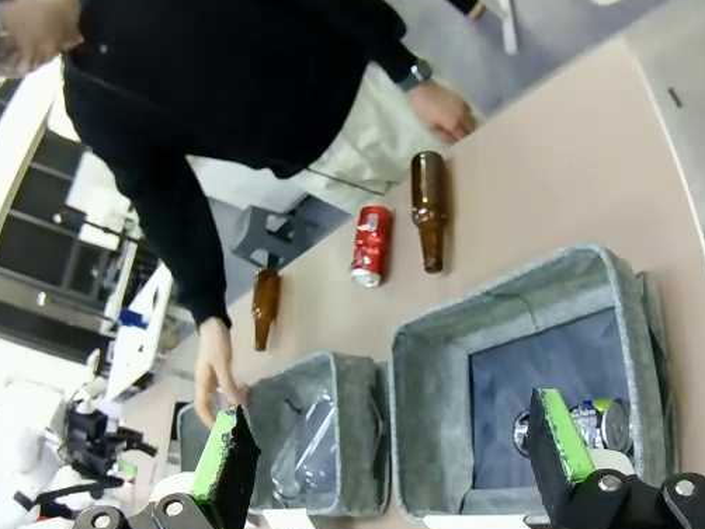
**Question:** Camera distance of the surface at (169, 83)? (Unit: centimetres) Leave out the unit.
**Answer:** 77.1

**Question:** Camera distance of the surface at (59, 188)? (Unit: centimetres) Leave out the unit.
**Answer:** 530.6

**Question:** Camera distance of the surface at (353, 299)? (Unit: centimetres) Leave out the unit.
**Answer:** 87.1

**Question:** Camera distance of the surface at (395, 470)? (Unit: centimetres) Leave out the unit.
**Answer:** 51.9

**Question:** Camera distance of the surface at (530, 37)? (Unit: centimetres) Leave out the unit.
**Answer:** 206.5

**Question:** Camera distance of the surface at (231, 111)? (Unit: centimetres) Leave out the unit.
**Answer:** 84.9

